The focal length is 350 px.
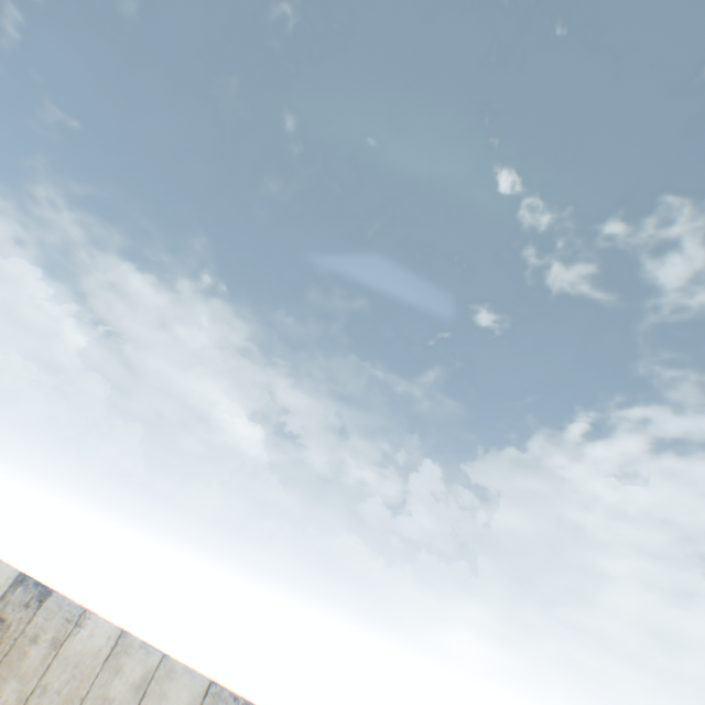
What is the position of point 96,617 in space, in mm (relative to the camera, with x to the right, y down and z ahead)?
(-5764, 5963, 7934)

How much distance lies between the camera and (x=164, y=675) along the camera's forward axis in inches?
276

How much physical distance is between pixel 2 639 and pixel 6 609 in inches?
25.8

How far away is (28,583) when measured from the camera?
8734 mm

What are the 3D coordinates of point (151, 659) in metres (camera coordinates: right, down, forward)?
(-4.12, 6.28, 7.22)

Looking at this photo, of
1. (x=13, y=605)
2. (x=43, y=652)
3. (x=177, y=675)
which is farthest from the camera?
(x=13, y=605)

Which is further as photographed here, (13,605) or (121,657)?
(13,605)

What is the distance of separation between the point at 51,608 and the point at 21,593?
1.11 metres

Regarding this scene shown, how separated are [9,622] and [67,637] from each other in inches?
69.3

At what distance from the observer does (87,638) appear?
769 cm

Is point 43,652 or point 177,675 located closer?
point 177,675

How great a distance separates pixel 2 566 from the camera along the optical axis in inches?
360

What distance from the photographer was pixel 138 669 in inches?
282

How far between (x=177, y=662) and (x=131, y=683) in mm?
952

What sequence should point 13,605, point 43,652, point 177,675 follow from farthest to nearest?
1. point 13,605
2. point 43,652
3. point 177,675

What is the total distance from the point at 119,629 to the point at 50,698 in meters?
1.50

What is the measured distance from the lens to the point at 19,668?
298 inches

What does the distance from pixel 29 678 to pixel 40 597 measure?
1.58 metres

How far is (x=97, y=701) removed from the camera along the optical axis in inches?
273

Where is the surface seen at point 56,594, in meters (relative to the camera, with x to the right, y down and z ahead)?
(-7.07, 5.78, 8.43)

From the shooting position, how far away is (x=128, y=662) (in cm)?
726

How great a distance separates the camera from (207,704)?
6590mm
